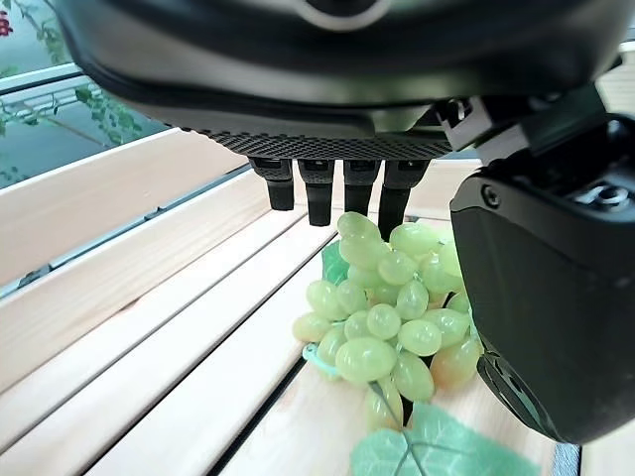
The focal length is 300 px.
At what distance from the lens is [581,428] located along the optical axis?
64 millimetres

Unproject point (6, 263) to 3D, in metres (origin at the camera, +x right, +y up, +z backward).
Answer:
(-0.239, -0.011, -0.218)

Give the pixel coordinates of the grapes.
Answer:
[383,317]

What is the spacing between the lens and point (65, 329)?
23.8 cm

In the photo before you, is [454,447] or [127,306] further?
[127,306]

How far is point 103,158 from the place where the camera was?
10.23 inches

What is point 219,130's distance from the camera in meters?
0.067

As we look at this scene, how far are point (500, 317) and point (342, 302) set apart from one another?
0.353 ft

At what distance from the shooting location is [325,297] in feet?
0.596

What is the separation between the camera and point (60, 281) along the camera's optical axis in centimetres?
23.5

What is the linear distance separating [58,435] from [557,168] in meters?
0.261

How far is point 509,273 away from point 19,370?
1.046 feet

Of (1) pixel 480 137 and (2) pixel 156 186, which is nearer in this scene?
(1) pixel 480 137

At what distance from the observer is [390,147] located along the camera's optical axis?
8.3cm

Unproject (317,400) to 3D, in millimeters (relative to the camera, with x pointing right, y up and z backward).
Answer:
(-9, -82, -164)

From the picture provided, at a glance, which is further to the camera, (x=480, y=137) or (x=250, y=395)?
(x=250, y=395)

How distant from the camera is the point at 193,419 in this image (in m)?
0.165

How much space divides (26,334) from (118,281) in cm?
6.8
